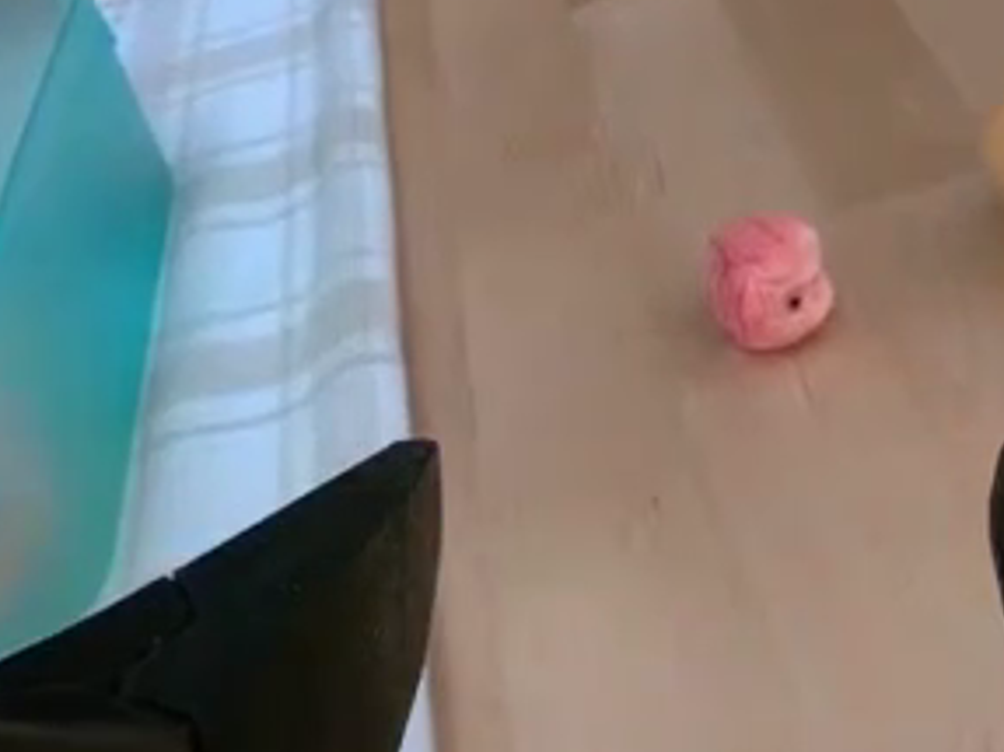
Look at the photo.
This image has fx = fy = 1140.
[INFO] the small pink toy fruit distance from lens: 24.6 centimetres.
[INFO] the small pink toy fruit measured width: 2.4 centimetres.
